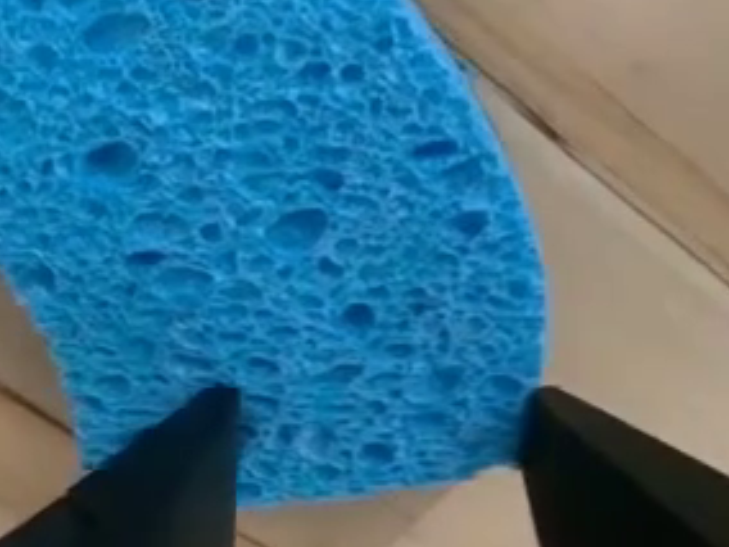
Q1. Now find how far the surface at (x=229, y=432) is from the surface at (x=68, y=91). Write numbers in words.
A1. forty-one millimetres

Q2. Is the distance from the camera to the surface at (x=229, y=432) greater than the distance to the surface at (x=681, y=373)?
A2. no

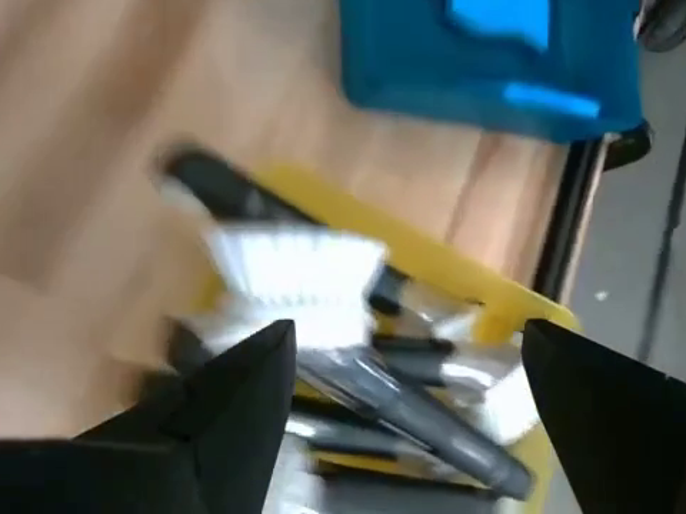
Q3. Now find how far the surface at (x=358, y=76) is from the surface at (x=192, y=409). Write numbers in words.
A3. two hundred ninety millimetres

Q4. Is the distance from the camera to the surface at (x=358, y=76) greater than the distance to the surface at (x=239, y=450)?
A4. yes

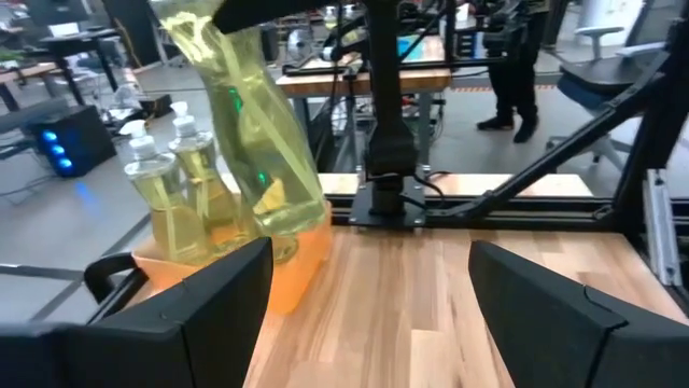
Q5. Now find how far the surface at (x=34, y=316) is from the surface at (x=654, y=152). Write numbers in words.
A5. two thousand three hundred thirty-three millimetres

Q6. Is the distance from the camera to the surface at (x=75, y=143) greater than the distance to the surface at (x=669, y=219)?
A6. yes

